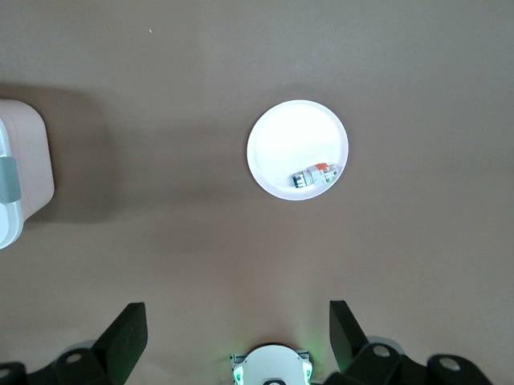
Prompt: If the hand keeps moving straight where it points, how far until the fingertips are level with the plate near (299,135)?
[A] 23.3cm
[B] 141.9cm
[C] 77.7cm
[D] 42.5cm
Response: [D]

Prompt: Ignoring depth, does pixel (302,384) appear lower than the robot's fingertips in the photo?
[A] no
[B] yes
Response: [B]

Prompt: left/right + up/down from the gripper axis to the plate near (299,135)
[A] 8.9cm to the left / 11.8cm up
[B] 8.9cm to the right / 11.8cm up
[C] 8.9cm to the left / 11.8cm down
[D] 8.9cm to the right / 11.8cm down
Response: [B]

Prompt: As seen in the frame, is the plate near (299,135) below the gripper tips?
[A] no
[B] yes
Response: [A]

